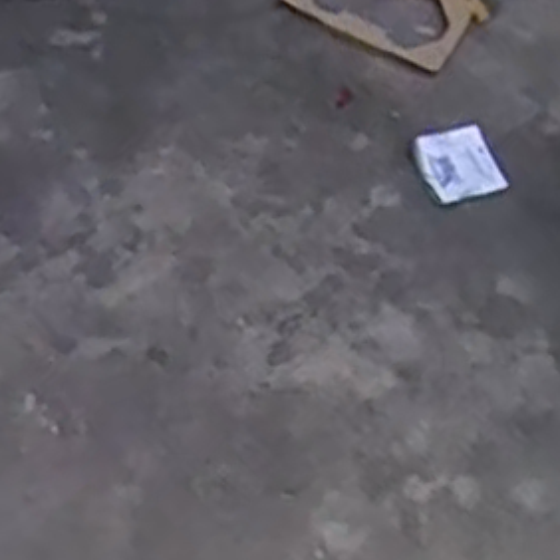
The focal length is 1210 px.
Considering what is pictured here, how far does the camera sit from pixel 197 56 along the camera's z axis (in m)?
1.765

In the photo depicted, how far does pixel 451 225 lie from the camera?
5.408 feet

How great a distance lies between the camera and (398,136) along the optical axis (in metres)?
1.698

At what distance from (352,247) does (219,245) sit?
0.179m

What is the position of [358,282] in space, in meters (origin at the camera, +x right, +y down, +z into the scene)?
(0.104, 0.004, 1.604)

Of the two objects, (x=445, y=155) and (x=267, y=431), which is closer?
(x=267, y=431)

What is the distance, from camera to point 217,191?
1.660 metres

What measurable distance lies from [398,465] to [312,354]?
18.4cm

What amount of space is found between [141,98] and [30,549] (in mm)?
664

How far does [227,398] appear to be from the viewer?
1.494 metres

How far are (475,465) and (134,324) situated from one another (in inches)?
18.42

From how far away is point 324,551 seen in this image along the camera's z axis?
1.397 meters

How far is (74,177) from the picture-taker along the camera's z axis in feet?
5.423

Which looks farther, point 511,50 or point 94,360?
point 511,50

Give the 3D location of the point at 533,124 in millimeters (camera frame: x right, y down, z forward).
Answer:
(359, -219, 1727)

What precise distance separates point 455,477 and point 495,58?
25.45 inches

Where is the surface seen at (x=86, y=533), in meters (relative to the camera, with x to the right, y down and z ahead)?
(-0.230, 0.300, 1.415)

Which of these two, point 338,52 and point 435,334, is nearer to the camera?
point 435,334

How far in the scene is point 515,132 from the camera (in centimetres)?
172.1

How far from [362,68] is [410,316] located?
389 mm

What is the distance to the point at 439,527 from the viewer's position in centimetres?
141.3
